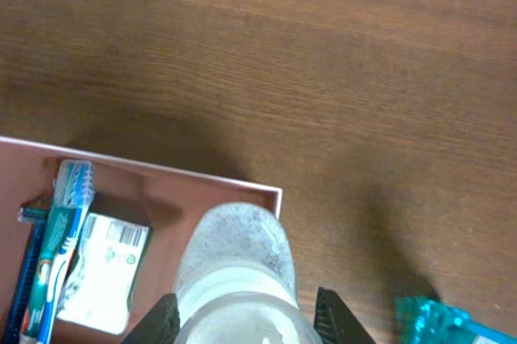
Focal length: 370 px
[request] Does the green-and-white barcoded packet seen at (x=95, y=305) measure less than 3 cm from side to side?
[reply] nope
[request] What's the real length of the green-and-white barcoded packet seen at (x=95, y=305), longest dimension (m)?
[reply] I'd guess 0.084 m.
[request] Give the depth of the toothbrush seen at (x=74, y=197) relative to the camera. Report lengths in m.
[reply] Maybe 0.273 m.
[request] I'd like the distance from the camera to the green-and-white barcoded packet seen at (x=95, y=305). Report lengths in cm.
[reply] Estimated at 28.1 cm.
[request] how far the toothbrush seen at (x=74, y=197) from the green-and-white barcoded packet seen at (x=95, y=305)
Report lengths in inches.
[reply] My estimate is 3.3 in.
